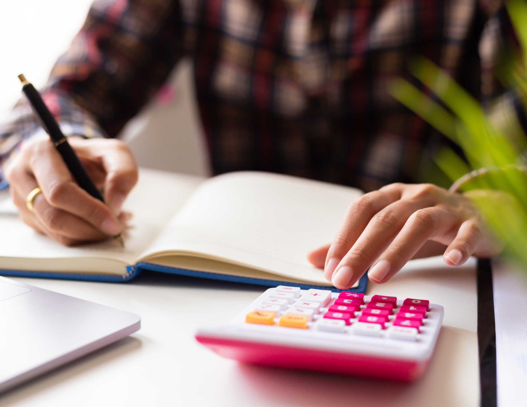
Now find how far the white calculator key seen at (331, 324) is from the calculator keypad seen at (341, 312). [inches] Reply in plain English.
Around 0.8 in.
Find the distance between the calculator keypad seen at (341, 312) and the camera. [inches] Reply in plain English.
Its depth is about 14.4 in.
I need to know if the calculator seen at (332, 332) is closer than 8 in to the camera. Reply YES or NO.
NO
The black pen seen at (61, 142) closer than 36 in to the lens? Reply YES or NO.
YES
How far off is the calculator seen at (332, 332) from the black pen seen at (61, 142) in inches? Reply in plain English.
Straight line: 11.1 in.
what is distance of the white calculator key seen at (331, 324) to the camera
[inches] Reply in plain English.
Maybe 13.6 in.
